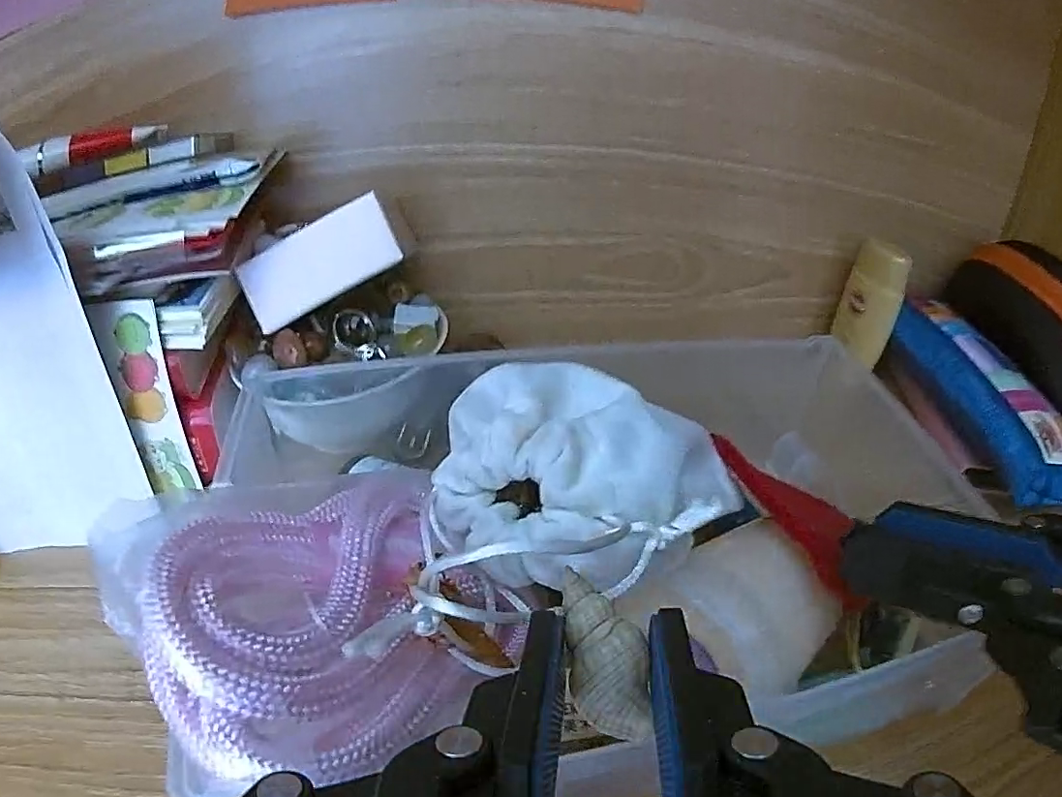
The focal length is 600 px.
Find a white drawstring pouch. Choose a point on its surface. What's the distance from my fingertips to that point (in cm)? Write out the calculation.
Where the fingertips would meet: at (610, 635), depth: about 13.1 cm
White drawstring pouch: at (560, 458), depth: about 13.5 cm
Ahead = object depth - fingertip depth = 13.5 - 13.1 = 0.4 cm
Right of the fingertips: about -1.2 cm
Down from the fingertips: about -4.0 cm
Distance = sqrt(ahead^2 + right^2 + down^2) = sqrt(0.4^2 + (-1.2)^2 + (-4.0)^2) = 4.2 cm
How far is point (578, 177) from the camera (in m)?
0.29
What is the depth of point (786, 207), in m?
0.33
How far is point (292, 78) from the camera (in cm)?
21.1
